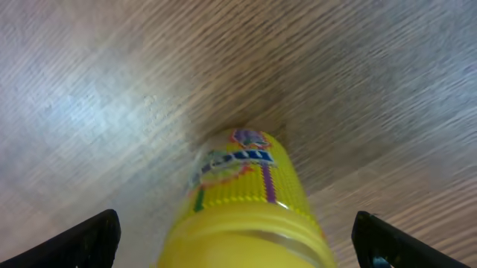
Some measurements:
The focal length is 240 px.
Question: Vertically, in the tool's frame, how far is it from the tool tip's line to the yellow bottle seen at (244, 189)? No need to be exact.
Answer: A correction of 2 cm up.

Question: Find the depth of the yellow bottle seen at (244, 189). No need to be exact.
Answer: Looks like 8 cm.

